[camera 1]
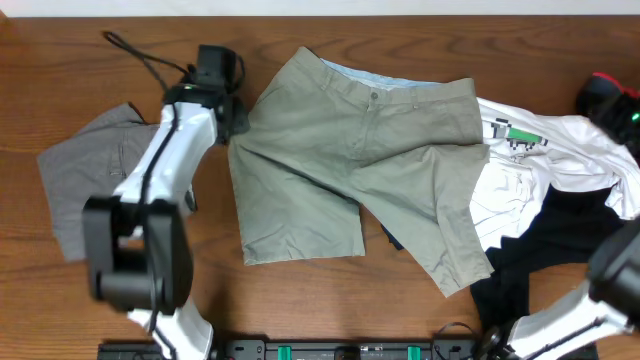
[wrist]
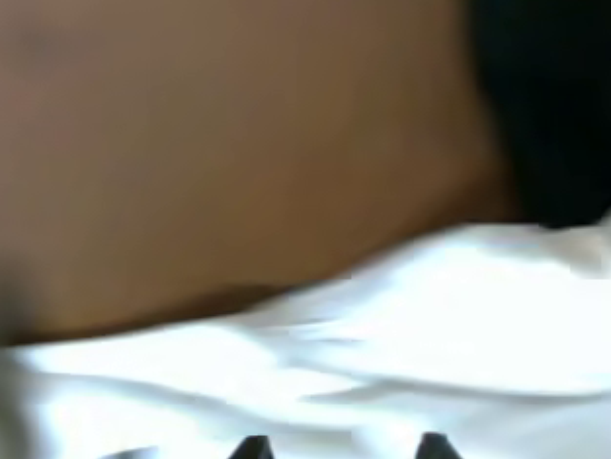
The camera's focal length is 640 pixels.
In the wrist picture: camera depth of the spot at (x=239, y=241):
25.4 cm
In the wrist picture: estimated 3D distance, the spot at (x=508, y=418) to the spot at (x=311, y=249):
9.2 cm
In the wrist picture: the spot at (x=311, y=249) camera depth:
23.8 cm
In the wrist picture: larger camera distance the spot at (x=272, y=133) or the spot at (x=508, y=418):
The spot at (x=272, y=133)
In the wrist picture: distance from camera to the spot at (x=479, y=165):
21.0 cm
